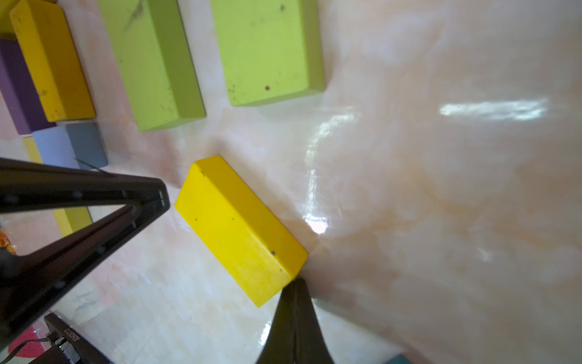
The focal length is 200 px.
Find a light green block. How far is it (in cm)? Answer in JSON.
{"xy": [144, 27], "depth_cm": 8.0}
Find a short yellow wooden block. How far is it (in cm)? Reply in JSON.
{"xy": [73, 217], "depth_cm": 17.4}
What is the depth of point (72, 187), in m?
0.074
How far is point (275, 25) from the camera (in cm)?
5.8
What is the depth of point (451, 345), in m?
0.074
